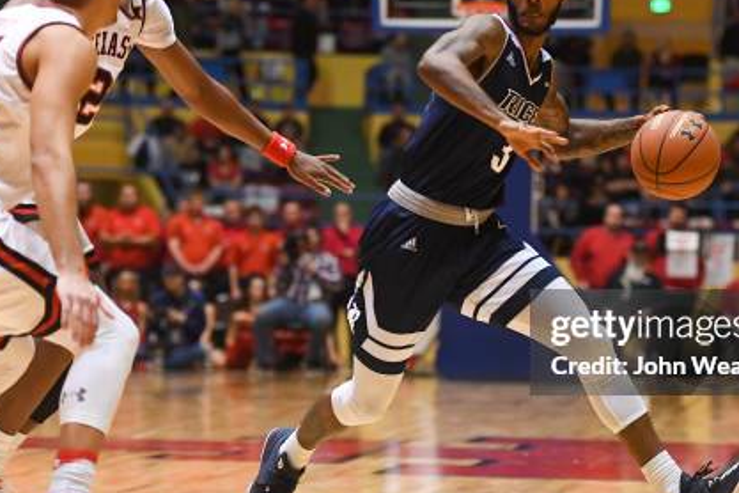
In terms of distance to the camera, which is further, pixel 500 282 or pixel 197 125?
pixel 197 125

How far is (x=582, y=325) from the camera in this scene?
20.8 ft

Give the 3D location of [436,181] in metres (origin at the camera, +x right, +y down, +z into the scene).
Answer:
(0.27, -0.26, 6.56)

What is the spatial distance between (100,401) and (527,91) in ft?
7.68

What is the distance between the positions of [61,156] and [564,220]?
14.3 meters

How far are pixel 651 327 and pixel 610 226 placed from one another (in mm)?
1324

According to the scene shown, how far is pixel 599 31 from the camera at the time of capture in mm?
14306

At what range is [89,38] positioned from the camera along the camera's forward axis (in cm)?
522

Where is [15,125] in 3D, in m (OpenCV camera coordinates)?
(-1.06, -0.36, 4.98)

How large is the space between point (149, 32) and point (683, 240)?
1031cm

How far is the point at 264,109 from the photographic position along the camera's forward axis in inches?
848

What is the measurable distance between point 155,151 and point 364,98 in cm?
366

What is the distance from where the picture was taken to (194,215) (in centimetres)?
1738

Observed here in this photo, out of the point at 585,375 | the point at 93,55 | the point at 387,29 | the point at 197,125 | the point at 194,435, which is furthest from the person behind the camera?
the point at 197,125

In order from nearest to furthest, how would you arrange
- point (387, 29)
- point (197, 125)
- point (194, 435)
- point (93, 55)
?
1. point (93, 55)
2. point (194, 435)
3. point (387, 29)
4. point (197, 125)

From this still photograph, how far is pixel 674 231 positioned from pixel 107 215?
19.2 ft

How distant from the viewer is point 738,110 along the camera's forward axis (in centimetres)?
2105

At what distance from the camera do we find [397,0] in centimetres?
1510

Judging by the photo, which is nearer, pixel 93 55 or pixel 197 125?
pixel 93 55

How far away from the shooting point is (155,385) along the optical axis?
15082mm

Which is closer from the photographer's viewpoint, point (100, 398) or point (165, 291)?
point (100, 398)

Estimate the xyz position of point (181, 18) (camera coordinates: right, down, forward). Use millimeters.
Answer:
(-2730, -3312, 24106)

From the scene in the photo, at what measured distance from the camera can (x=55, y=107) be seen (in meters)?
4.71
